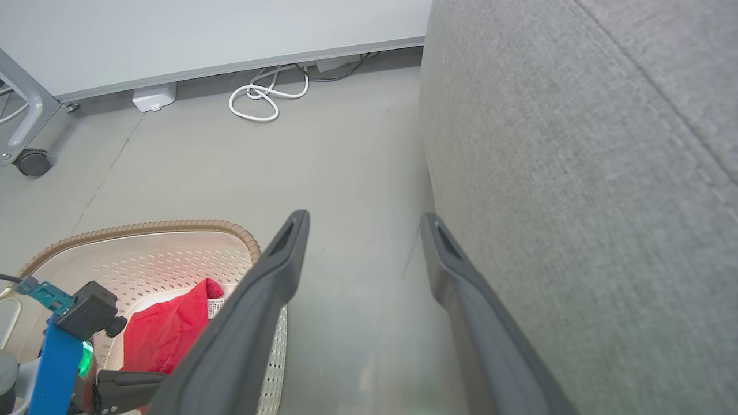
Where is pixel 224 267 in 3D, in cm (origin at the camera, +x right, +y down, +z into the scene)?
(-18.4, 8.1, 36.0)

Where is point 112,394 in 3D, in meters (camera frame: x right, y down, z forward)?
(-0.209, 0.156, 0.216)

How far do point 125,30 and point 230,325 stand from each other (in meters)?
0.745

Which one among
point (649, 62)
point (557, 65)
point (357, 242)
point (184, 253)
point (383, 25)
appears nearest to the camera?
point (649, 62)

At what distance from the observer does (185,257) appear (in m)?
0.344

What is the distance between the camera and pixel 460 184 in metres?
0.211

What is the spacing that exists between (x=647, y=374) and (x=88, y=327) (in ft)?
1.057

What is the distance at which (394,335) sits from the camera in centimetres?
36.0

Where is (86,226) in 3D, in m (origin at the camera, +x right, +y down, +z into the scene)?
(-0.523, 0.039, 0.501)

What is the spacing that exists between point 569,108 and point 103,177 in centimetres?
77.9

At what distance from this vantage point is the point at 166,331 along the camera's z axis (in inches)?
13.30

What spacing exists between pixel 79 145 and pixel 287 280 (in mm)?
875

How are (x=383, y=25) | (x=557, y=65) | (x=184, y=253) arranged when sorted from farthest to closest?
(x=383, y=25)
(x=184, y=253)
(x=557, y=65)

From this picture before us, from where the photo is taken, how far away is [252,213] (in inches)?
19.06

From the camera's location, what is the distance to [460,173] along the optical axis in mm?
210

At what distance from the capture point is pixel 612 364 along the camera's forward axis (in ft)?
0.271

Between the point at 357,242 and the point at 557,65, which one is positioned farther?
the point at 357,242

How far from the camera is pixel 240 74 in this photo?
0.716 m

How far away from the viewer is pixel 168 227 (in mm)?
301

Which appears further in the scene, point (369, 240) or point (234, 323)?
point (369, 240)

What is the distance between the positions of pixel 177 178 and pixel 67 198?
245mm

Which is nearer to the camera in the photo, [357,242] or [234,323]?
[234,323]

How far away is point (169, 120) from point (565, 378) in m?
0.810
